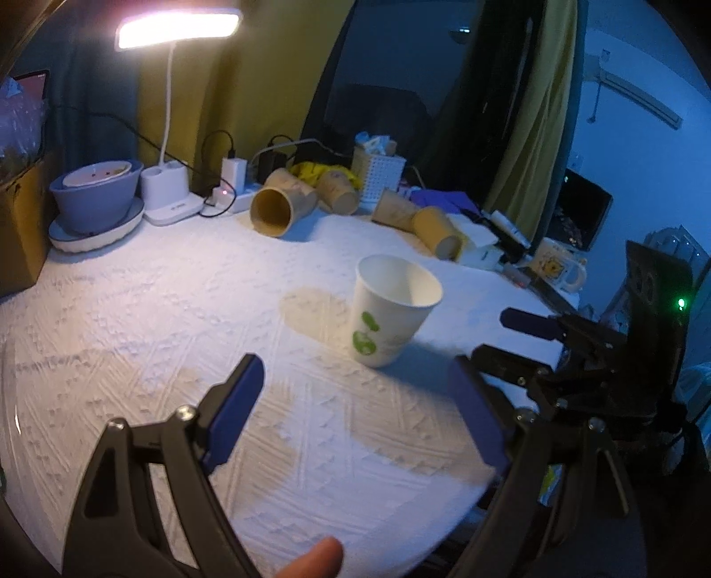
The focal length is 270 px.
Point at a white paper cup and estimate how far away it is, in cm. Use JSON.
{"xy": [381, 319], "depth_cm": 19.7}
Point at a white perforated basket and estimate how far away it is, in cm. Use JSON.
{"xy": [378, 171], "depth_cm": 56.1}
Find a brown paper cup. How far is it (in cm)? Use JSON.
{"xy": [433, 227], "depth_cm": 43.5}
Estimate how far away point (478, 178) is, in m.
1.039
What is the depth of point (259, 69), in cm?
33.6
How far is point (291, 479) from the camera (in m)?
0.138
